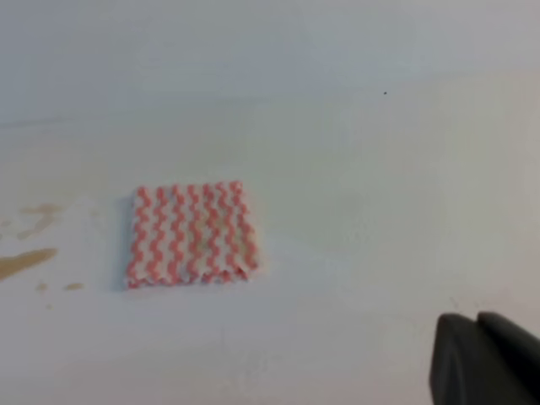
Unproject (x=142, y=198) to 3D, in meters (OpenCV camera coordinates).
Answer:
(-0.095, -0.015, 0.411)

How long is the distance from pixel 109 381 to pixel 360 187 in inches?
10.48

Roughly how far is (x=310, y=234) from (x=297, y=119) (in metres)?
0.195

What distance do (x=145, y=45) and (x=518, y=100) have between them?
420 mm

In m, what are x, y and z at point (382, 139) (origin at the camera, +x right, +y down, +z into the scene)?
(0.124, -0.079, 0.522)

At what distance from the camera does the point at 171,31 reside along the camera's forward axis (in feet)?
1.785

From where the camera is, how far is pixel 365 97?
0.597m

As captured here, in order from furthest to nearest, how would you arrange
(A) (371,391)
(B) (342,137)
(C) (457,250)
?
(B) (342,137), (C) (457,250), (A) (371,391)

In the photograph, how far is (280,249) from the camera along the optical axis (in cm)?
39.2

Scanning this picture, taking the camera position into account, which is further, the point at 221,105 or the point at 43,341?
the point at 221,105

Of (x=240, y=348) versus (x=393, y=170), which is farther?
(x=393, y=170)

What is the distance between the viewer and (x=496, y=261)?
1.256ft

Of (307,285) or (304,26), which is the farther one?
(304,26)

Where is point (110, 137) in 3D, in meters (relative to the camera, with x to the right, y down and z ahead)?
(-0.154, -0.081, 0.528)

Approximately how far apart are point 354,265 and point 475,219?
0.119m

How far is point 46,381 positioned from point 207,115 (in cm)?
34.6

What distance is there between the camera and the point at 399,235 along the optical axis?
1.330 feet

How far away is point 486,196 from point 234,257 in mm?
230

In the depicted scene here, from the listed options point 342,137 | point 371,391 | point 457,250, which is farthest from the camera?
point 342,137

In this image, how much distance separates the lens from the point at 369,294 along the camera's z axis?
356 mm

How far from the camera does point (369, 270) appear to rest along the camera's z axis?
0.375 meters

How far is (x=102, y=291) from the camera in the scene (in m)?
0.357

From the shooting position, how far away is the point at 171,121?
556mm
